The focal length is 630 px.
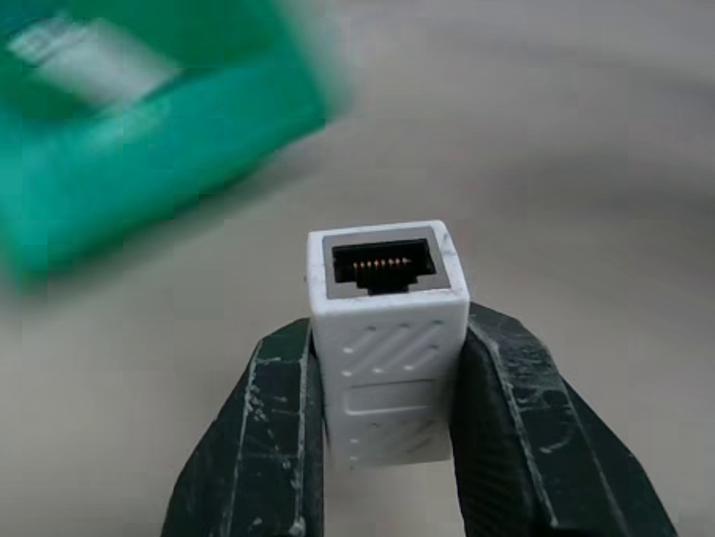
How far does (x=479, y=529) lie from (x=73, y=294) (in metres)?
0.14

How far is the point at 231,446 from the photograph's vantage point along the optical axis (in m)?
0.06

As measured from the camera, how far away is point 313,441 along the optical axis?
0.218ft

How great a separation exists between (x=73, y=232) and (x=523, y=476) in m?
0.14

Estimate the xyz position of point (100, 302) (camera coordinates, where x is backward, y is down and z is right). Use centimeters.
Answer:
(-17.0, 1.0, -7.2)

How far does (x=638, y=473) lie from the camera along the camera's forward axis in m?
0.06

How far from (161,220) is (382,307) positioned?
0.475 ft

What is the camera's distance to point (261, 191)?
0.22 metres

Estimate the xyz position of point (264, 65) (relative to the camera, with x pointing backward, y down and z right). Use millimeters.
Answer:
(-200, -64, -30)

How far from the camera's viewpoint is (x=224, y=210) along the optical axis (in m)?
0.21

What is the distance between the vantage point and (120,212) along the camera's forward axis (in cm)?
17.3

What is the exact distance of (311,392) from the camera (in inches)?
2.94

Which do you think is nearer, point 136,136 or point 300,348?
point 300,348

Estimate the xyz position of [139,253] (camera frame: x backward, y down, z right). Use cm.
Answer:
(-19.0, -0.5, -6.8)

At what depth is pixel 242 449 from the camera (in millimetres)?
63

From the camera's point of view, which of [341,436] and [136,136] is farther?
[136,136]

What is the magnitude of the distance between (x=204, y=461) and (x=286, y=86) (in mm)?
161

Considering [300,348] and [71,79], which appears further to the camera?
[71,79]

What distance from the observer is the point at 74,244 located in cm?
16.4
